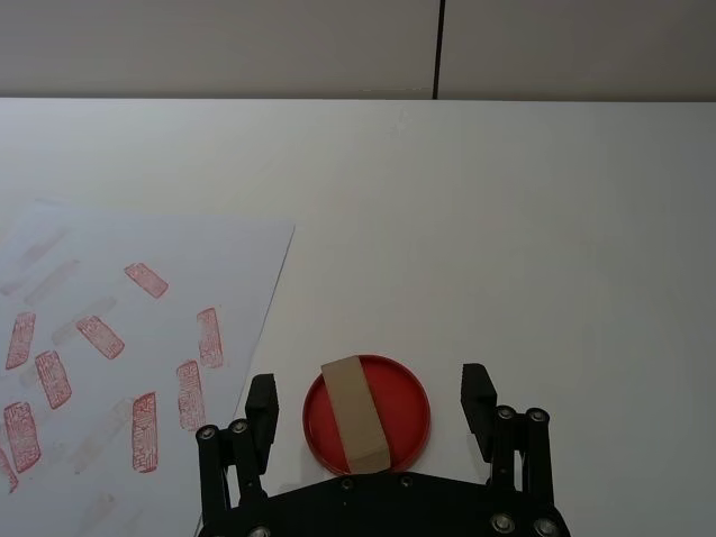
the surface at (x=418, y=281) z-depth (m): 0.288
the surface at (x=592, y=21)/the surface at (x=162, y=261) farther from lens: surface at (x=592, y=21)
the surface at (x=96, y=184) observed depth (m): 0.355
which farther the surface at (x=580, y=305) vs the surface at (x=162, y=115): surface at (x=162, y=115)
